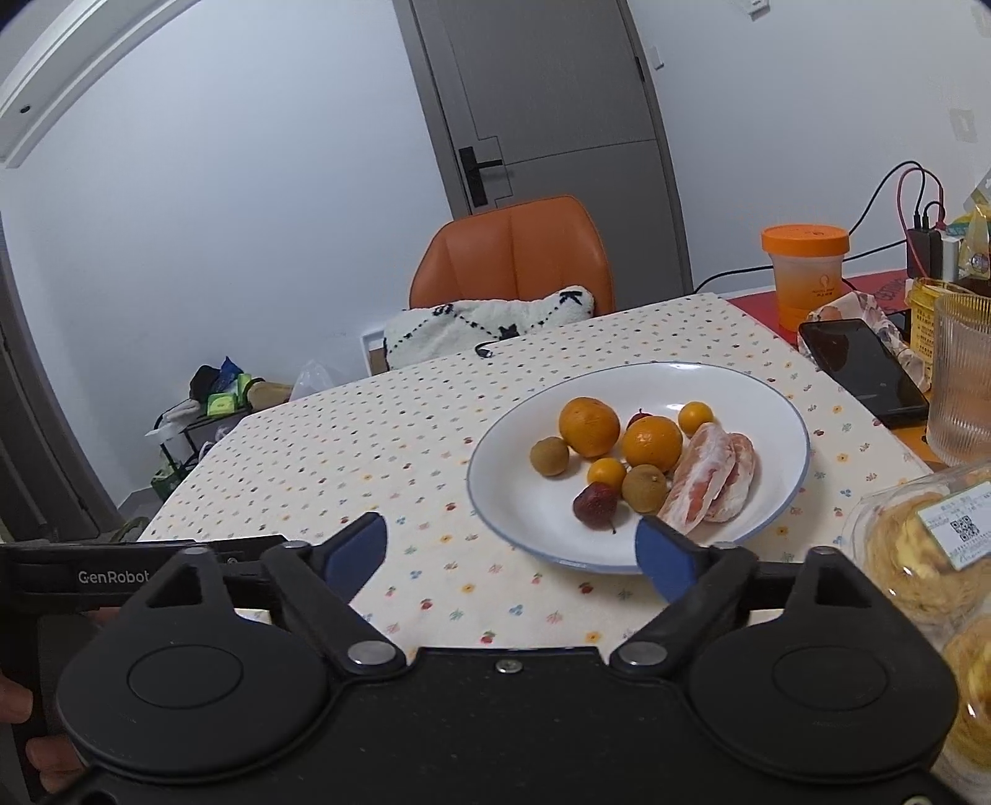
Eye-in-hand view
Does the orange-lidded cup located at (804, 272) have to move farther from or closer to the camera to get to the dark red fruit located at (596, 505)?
Closer.
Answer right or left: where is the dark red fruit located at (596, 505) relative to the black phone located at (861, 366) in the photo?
Left.
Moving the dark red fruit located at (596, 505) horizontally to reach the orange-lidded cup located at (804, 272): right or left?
Right.
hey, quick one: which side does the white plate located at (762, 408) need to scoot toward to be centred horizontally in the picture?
Left.
